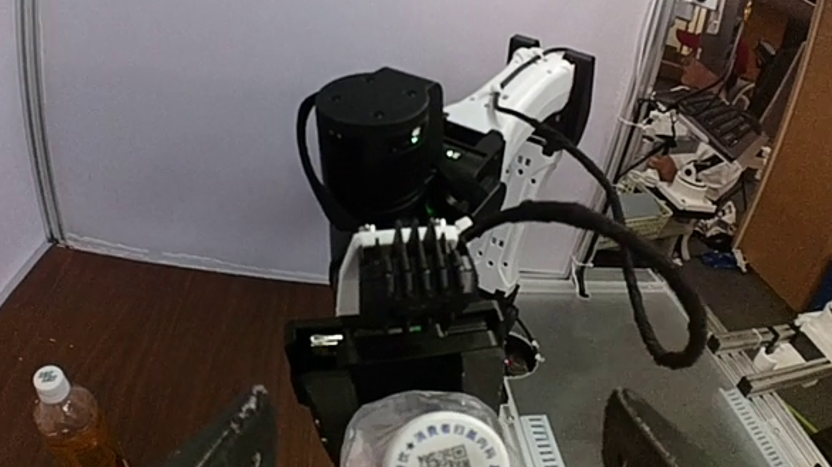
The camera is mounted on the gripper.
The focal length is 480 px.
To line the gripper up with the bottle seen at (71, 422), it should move 31.5cm to the left and 22.9cm down.
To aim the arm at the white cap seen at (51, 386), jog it 31.8cm to the left and 19.0cm down.
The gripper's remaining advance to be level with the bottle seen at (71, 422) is 10.8cm.
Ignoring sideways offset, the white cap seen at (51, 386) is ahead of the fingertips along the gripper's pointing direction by 11.4cm.
